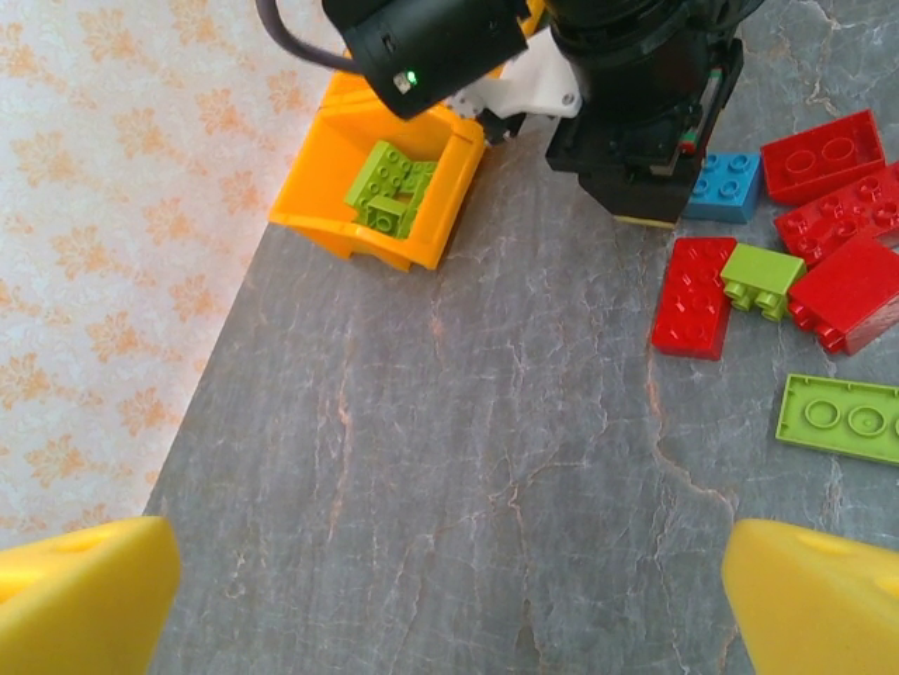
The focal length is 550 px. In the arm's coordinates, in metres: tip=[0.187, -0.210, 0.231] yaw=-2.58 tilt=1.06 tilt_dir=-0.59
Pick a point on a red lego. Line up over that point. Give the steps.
Red lego: at (812, 162)
Where the gripper would land: (742, 588)
Gap right in the image ≈ 0.082 m
Gap up in the image ≈ 0.192 m
Image right, in the arm's axes = (cos(yaw), sin(yaw)) = (cos(-2.58), sin(-2.58)) = (-0.846, -0.533)
Image up, in the arm's axes = (-sin(yaw), cos(yaw)) = (0.533, -0.846)
Move = gap right × image right + gap up × image up = 0.082 × (-0.846, -0.533) + 0.192 × (0.533, -0.846) = (0.033, -0.206) m
Goal = tip + move = (0.187, -0.210) + (0.033, -0.206) = (0.220, -0.416) m
Distance to move = √(0.033² + (-0.206)²) = 0.209 m
Lined up before moving (within 0.02 m)? 0.209 ≥ 0.02, so no
